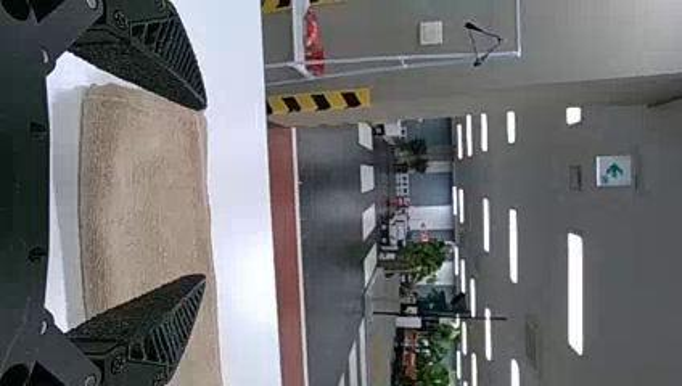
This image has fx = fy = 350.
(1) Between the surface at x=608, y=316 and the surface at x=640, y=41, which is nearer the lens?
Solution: the surface at x=640, y=41
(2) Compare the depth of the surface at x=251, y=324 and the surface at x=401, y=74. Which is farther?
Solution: the surface at x=401, y=74
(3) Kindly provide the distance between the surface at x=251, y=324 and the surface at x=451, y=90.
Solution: 180 cm
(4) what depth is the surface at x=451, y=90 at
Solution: 198 cm
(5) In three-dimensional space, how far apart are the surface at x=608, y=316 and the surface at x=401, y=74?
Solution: 293 cm
